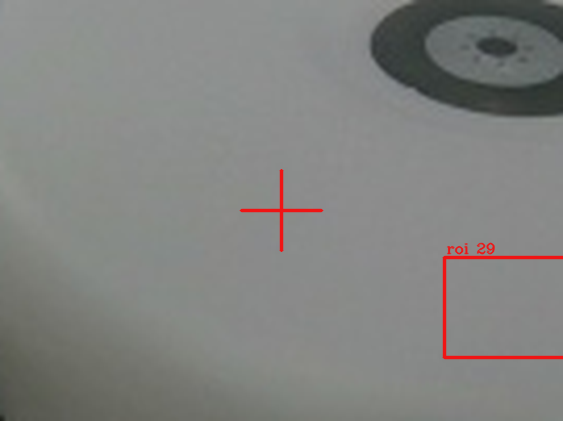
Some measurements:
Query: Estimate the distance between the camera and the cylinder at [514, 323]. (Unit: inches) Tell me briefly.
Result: Around 2 inches.
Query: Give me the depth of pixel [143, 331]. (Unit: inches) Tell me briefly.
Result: About 2 inches from the camera.
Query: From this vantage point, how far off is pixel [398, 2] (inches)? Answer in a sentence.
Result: Pixel [398, 2] sits about 3 inches away.
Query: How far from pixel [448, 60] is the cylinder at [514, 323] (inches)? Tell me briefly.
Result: 1 inch or so.
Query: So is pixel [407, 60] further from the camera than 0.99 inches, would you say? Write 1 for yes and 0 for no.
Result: 1
